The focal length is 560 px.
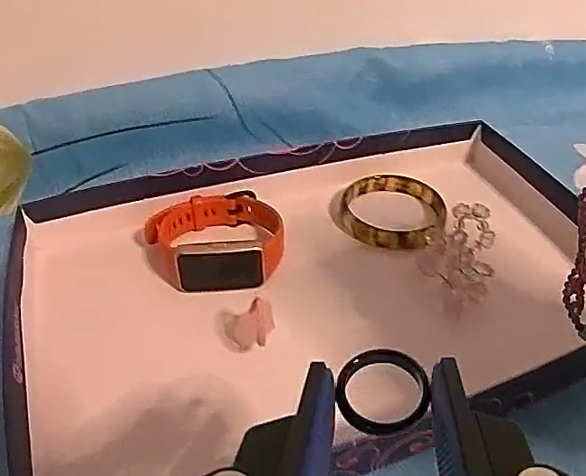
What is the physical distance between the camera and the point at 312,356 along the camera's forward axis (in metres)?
0.24

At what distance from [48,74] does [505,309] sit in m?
0.32

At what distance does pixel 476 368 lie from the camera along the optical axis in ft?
0.77

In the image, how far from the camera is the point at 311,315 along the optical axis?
0.855 feet

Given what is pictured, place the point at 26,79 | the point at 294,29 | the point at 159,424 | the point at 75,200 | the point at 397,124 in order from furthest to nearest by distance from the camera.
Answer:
the point at 397,124 > the point at 294,29 > the point at 26,79 > the point at 75,200 > the point at 159,424

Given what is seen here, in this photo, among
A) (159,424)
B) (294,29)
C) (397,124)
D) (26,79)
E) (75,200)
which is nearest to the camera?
(159,424)

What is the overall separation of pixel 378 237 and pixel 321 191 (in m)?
0.06

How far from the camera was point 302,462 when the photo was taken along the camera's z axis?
0.09m

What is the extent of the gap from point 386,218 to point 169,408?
166mm

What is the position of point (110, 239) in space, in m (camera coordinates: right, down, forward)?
(-0.102, 0.001, 0.301)

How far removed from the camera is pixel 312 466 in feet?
0.29

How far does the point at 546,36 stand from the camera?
1.586 ft

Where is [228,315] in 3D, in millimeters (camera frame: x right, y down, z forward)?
(-31, 36, 260)

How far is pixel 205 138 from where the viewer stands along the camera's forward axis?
15.18 inches

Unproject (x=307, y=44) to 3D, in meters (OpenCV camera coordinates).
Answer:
(0.008, -0.147, 0.407)

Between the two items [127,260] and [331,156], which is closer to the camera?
[127,260]

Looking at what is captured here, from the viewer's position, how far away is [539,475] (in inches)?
2.90

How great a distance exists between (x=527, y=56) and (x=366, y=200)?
25.8 cm

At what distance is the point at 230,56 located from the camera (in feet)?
1.28

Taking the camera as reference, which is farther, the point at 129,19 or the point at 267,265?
the point at 129,19

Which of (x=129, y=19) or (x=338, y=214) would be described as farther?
(x=129, y=19)

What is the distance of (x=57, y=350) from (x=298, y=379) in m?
0.11

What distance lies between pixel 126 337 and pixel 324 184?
0.15 metres
